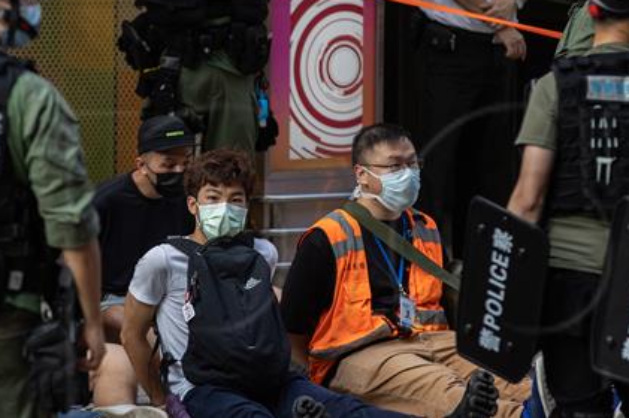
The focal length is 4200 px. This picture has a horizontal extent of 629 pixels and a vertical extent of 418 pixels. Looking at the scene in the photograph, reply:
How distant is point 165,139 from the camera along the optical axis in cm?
1772

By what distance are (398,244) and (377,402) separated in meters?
0.68

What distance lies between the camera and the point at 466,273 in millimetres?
12890

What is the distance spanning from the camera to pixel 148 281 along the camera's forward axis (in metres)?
16.2

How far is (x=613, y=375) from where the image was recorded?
39.5ft

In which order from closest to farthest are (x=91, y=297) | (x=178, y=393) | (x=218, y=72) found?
1. (x=91, y=297)
2. (x=178, y=393)
3. (x=218, y=72)

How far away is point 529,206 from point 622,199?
685 millimetres

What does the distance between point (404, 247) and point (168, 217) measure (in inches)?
43.2

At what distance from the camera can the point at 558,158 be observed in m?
12.6

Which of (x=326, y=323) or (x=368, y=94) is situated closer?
(x=326, y=323)

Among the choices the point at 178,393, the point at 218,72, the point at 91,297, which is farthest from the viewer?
the point at 218,72

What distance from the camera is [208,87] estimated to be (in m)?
19.3

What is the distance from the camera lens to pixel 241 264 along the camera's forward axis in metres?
16.3

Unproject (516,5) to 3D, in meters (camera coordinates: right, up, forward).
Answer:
(1.02, 1.03, 21.35)

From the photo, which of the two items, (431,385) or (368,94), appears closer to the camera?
(431,385)

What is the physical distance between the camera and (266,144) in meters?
20.1

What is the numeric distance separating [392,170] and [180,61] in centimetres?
202

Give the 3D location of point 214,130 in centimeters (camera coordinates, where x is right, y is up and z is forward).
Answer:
(-46, 36, 1937)

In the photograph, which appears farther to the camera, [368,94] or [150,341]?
[368,94]

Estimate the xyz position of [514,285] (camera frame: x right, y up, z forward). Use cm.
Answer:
(60, -23, 1261)

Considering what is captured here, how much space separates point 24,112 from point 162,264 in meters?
5.38

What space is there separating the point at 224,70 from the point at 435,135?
90.9 inches

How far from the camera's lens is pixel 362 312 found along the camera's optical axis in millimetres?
17307
